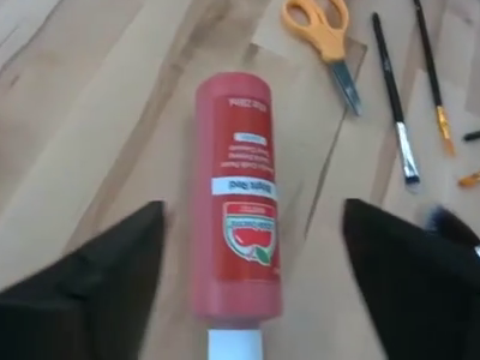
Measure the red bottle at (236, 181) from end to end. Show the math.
Actual span: about 13.8 cm
Edges: (236, 72), (236, 327)
Span in the image = 327 - 72 = 255 px
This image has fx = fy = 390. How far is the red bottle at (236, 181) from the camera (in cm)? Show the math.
Depth = focal length * actual span / span in the image = 390 * 13.8 / 255 = 21.1 cm
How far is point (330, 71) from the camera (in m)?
0.299
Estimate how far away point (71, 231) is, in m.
0.230
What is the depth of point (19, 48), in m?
0.272
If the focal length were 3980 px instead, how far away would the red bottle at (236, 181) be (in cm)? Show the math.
Depth = focal length * actual span / span in the image = 3980 * 13.8 / 255 = 215.4 cm
